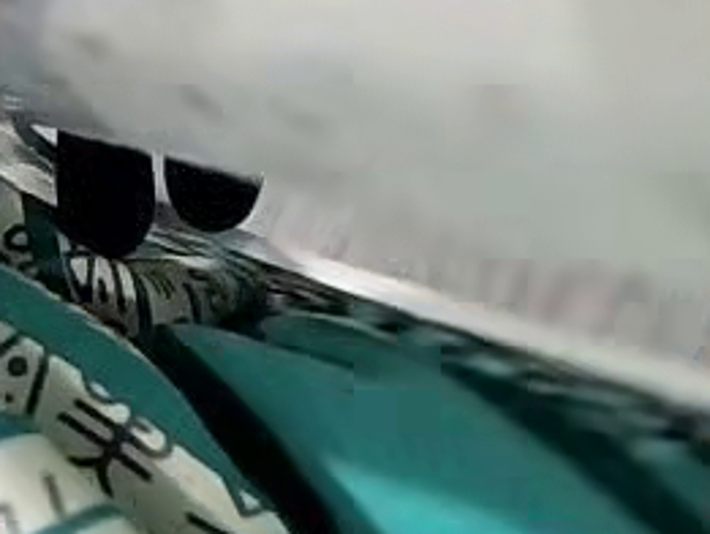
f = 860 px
### What's the camera's distance to the spot at [703, 110]?
[1] 5.1 in
[2] 1.6 in
[3] 9.1 in
[4] 2.8 in
[4] 2.8 in

### The spot at [632, 189] is less than 2 in from camera, true?
[1] Yes
[2] No
[2] No

### the depth at the spot at [221, 74]?
[1] 1.8 in
[2] 1.2 in
[3] 4.2 in
[4] 2.8 in
[4] 2.8 in

